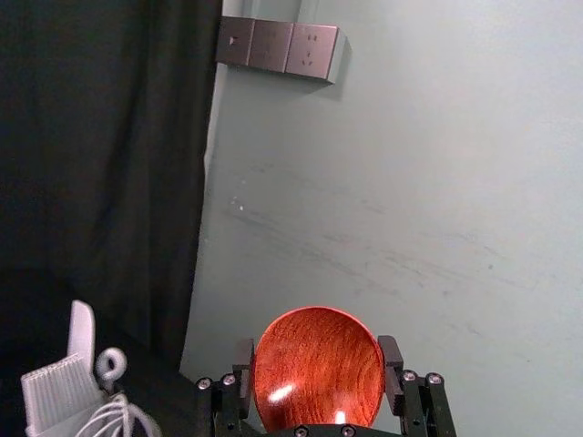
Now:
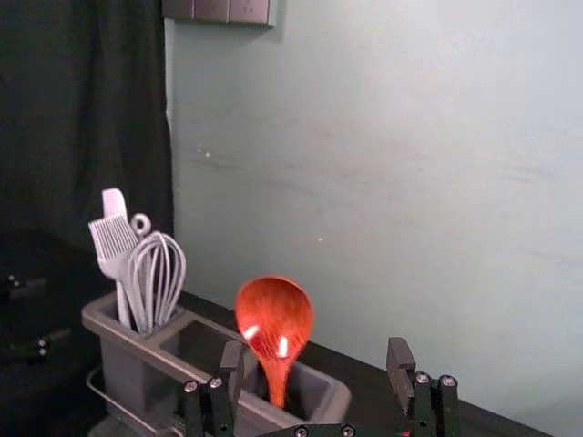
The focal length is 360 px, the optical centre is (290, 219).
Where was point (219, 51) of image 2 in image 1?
[270, 102]
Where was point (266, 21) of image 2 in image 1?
[325, 76]
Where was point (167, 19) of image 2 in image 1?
[220, 64]
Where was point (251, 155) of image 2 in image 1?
[288, 217]
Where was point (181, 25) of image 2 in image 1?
[233, 71]
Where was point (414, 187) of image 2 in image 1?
[479, 287]
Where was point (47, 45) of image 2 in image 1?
[90, 81]
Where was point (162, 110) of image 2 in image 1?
[200, 155]
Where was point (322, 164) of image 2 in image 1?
[367, 241]
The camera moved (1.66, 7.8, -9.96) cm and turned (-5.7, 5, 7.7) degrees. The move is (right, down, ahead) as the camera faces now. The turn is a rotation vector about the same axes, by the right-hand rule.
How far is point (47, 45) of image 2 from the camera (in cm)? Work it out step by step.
Same point in image 1: (90, 81)
Lens distortion: small
Corrected for the turn = (90, 81) rotated by (5.7, -5, -7.7) degrees = (15, 62)
Disparity in x = 15 - 47 = -32 px
Pixels from centre = 15 - 290 = -275 px
Depth = (focal length · move right - pixels from centre · move ahead) / disparity = (360 · 1.66 - (-275) · (-9.96)) / (-32) = (597.6 - 2739) / (-32) = -2141.4 / (-32) = 66.9 cm
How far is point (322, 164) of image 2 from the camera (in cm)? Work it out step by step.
Same point in image 1: (367, 241)
Lens distortion: small
Corrected for the turn = (367, 241) rotated by (5.7, -5, -7.7) degrees = (335, 197)
Disparity in y = 197 - 164 = 33 px
Pixels from centre = 197 - 219 = -22 px
Depth = (focal length · move down - pixels from centre · move ahead) / disparity = (360 · 7.8 - (-22) · (-9.96)) / 33 = (2808 - 219.12) / 33 = 2588.88 / 33 = 78.5 cm
